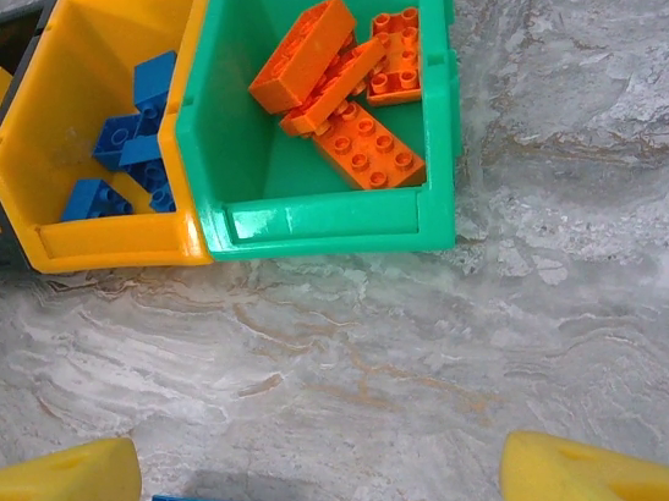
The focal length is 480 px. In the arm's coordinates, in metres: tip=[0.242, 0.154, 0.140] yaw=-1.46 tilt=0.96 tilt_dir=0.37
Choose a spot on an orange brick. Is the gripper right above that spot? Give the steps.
Orange brick: pixel (322, 29)
Spot straight below the gripper: (422, 490)
Gap right in the picture ≈ -0.018 m
Gap up in the picture ≈ 0.225 m
Picture right, in the arm's axes = (cos(yaw), sin(yaw)) = (cos(-1.46), sin(-1.46)) = (0.111, -0.994)
Picture up, in the arm's axes = (-sin(yaw), cos(yaw)) = (0.994, 0.111)
Move = gap right × picture right + gap up × picture up = -0.018 × (0.111, -0.994) + 0.225 × (0.994, 0.111) = (0.222, 0.043) m
Target = tip + move = (0.242, 0.154) + (0.222, 0.043) = (0.464, 0.197) m
Distance to move = √(0.222² + 0.043²) = 0.226 m
Lined up (within 0.02 m)? 0.226 ≥ 0.02, so no
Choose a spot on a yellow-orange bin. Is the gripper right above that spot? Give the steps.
Yellow-orange bin: pixel (105, 29)
Spot straight below the gripper: (422, 490)
Gap right in the picture ≈ -0.168 m
Gap up in the picture ≈ 0.287 m
Picture right, in the arm's axes = (cos(yaw), sin(yaw)) = (cos(-1.46), sin(-1.46)) = (0.111, -0.994)
Picture up, in the arm's axes = (-sin(yaw), cos(yaw)) = (0.994, 0.111)
Move = gap right × picture right + gap up × picture up = -0.168 × (0.111, -0.994) + 0.287 × (0.994, 0.111) = (0.267, 0.199) m
Target = tip + move = (0.242, 0.154) + (0.267, 0.199) = (0.509, 0.353) m
Distance to move = √(0.267² + 0.199²) = 0.333 m
Lined up (within 0.02 m)? 0.333 ≥ 0.02, so no
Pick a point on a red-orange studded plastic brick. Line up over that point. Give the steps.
Red-orange studded plastic brick: pixel (395, 82)
Spot straight below the gripper: (422, 490)
Gap right in the picture ≈ 0.014 m (measured in the arm's xy plane; from this camera angle, the point appears left of the landing spot)
Gap up in the picture ≈ 0.207 m
Picture right, in the arm's axes = (cos(yaw), sin(yaw)) = (cos(-1.46), sin(-1.46)) = (0.111, -0.994)
Picture up, in the arm's axes = (-sin(yaw), cos(yaw)) = (0.994, 0.111)
Move = gap right × picture right + gap up × picture up = 0.014 × (0.111, -0.994) + 0.207 × (0.994, 0.111) = (0.207, 0.009) m
Target = tip + move = (0.242, 0.154) + (0.207, 0.009) = (0.449, 0.163) m
Distance to move = √(0.207² + 0.009²) = 0.207 m
Lined up already (within 0.02 m)? 0.207 ≥ 0.02, so no
